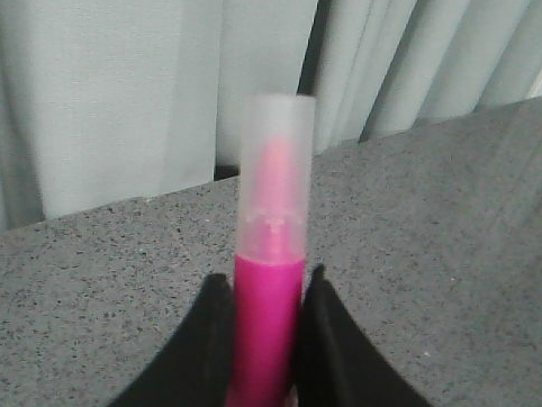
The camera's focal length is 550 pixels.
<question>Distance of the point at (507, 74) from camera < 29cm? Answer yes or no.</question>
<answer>No</answer>
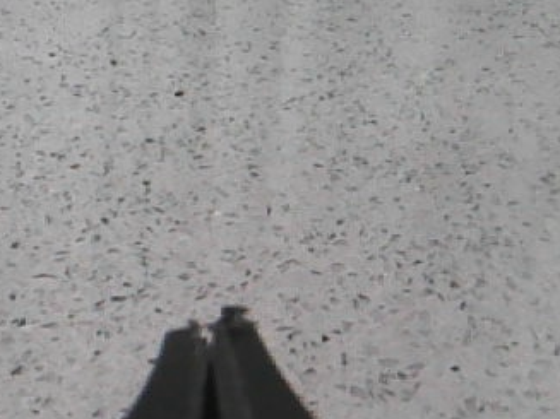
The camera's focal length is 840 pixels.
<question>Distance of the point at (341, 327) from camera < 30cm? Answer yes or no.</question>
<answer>Yes</answer>
